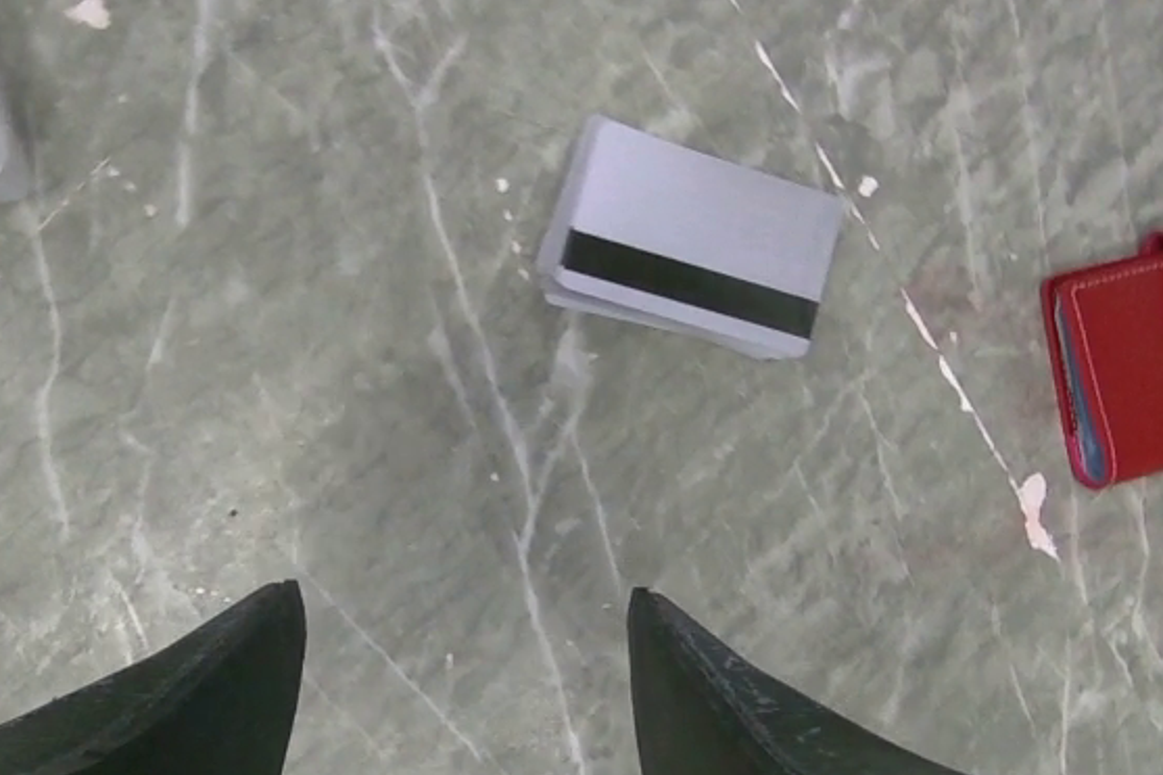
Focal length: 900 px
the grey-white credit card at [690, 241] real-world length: 9 cm
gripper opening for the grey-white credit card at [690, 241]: 6 cm
